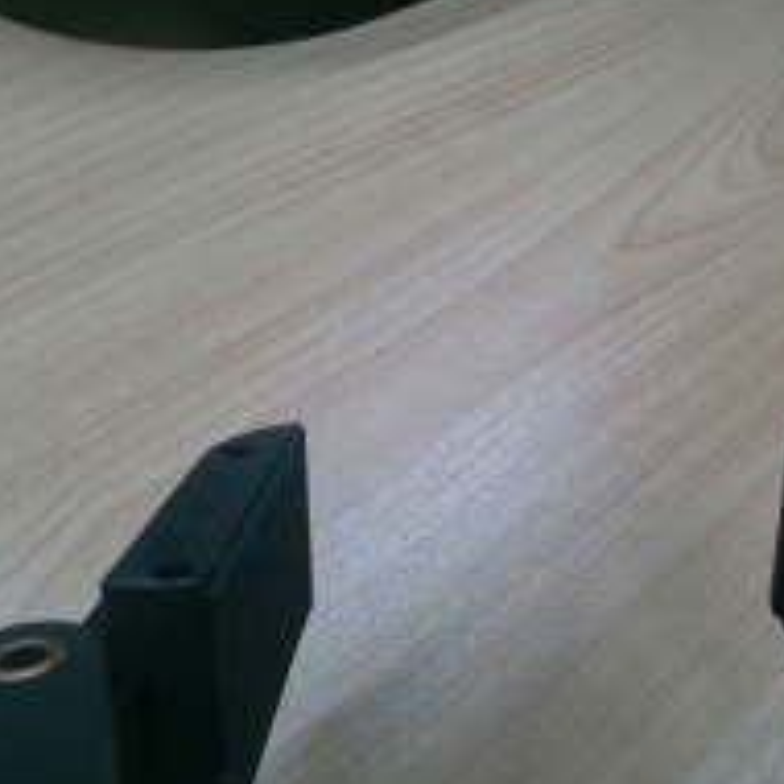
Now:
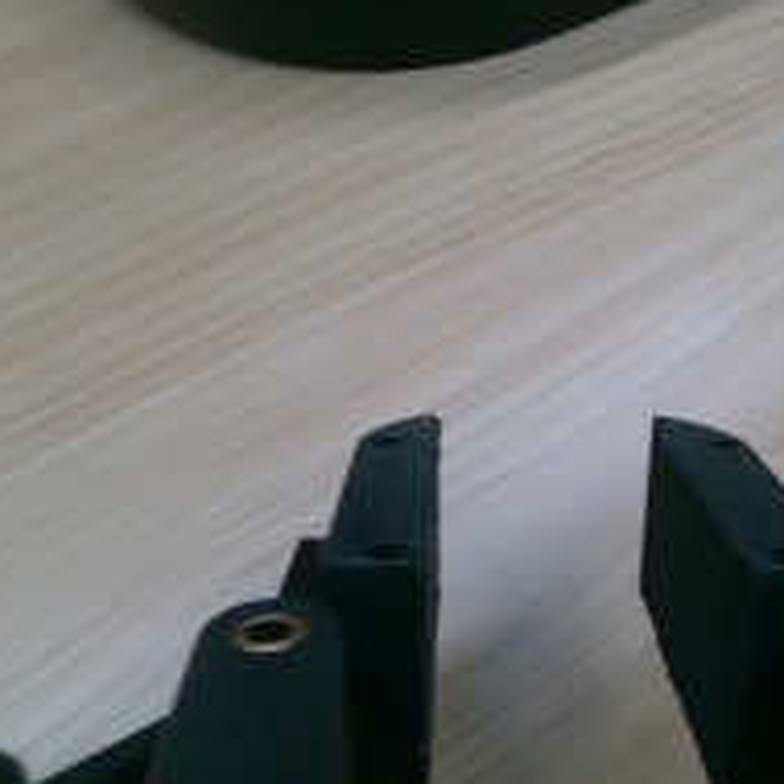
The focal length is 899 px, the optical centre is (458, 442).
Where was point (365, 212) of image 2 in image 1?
[201, 165]
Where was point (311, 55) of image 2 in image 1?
[143, 33]
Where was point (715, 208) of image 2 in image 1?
[517, 154]
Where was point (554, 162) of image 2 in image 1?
[374, 121]
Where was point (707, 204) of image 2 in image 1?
[510, 151]
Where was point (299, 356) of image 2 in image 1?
[144, 286]
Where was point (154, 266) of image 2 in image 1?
out of view
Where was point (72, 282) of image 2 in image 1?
out of view
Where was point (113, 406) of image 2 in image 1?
out of view
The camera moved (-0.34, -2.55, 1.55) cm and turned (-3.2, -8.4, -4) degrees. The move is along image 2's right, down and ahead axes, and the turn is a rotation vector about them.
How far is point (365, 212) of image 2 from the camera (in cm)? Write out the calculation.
Match in image 1: (201, 165)
Lens distortion: small
Without the rotation = (201, 165) rotated by (3.2, 8.4, 4) degrees = (356, 105)
Disparity in y = 105 − 212 = -107 px
Pixels from centre = 105 − 442 = -337 px
Depth = (focal length × move down − pixels from centre × move ahead) / disparity = (899 × (-2.55) − (-337) × 1.55) / (-107) = (-2292.45 − (-522.35)) / (-107) = -1770.1 / (-107) = 16.5 cm
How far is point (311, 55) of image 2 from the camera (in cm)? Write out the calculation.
Match in image 1: (143, 33)
Lens distortion: small
Without the rotation = (143, 33) rotated by (3.2, 8.4, 4) degrees = (308, -29)
Disparity in y = -29 − 55 = -84 px
Pixels from centre = -29 − 442 = -471 px
Depth = (focal length × move down − pixels from centre × move ahead) / disparity = (899 × (-2.55) − (-471) × 1.55) / (-84) = (-2292.45 − (-730.05)) / (-84) = -1562.4 / (-84) = 18.6 cm
